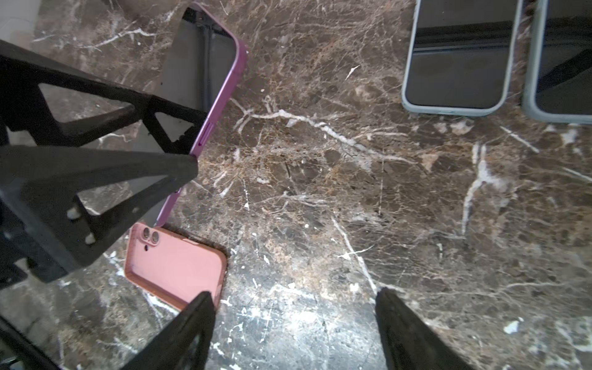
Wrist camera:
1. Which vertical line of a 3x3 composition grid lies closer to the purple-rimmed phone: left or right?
Left.
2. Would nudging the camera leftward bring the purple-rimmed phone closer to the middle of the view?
Yes.
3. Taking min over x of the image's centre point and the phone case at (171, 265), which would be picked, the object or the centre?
The object.
